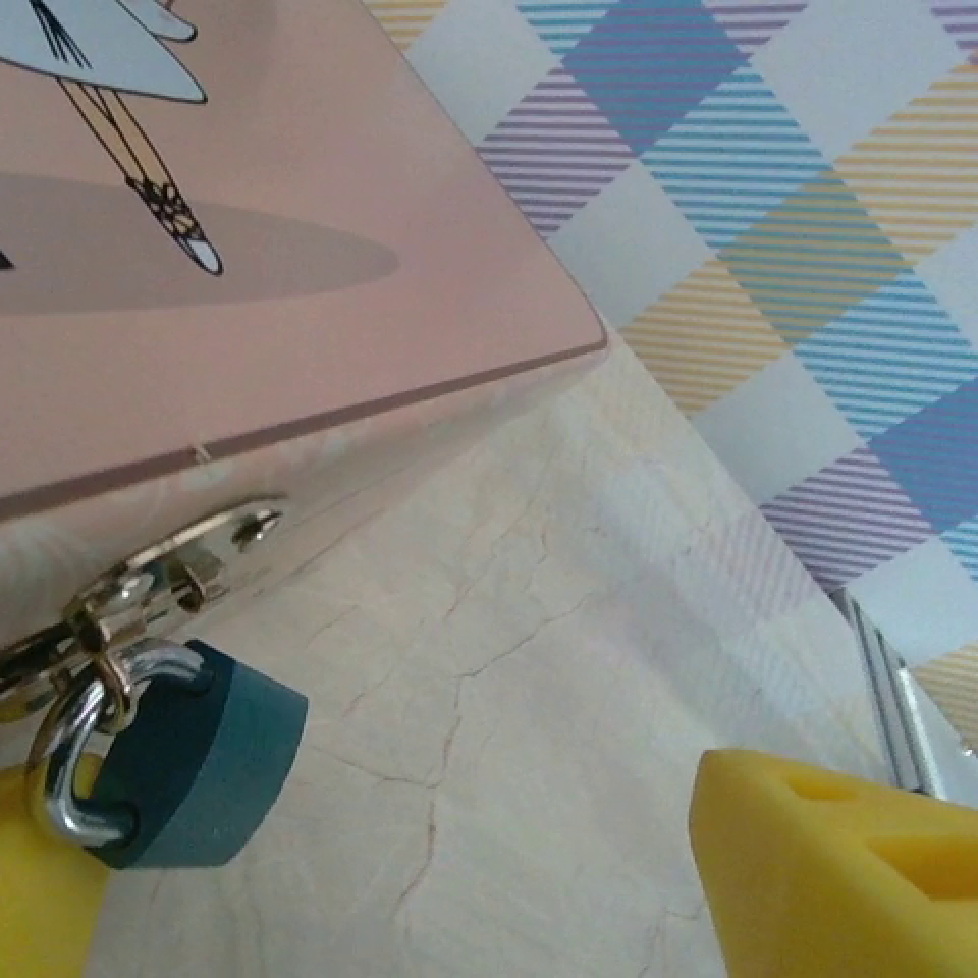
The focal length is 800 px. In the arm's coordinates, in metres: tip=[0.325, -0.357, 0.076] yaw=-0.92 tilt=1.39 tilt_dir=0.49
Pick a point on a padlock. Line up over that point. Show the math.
Padlock: pixel (194, 756)
Where the gripper would land: (154, 939)
Offset right in the image ≈ -0.024 m (measured parallel to the ground, though from here the point appears right of the landing spot)
Offset up in the image ≈ -0.003 m
Image right, in the arm's axes = (cos(yaw), sin(yaw)) = (cos(-0.92), sin(-0.92)) = (0.606, -0.796)
Image up, in the arm's axes = (-sin(yaw), cos(yaw)) = (0.796, 0.606)
Move = offset right × image right + offset up × image up = -0.024 × (0.606, -0.796) + (-0.003) × (0.796, 0.606) = (-0.017, 0.017) m
Target = tip + move = (0.325, -0.357) + (-0.017, 0.017) = (0.308, -0.340) m
Distance to move = √((-0.017)² + 0.017²) = 0.024 m
Lined up already (within 0.02 m)? 0.024 ≥ 0.02, so no
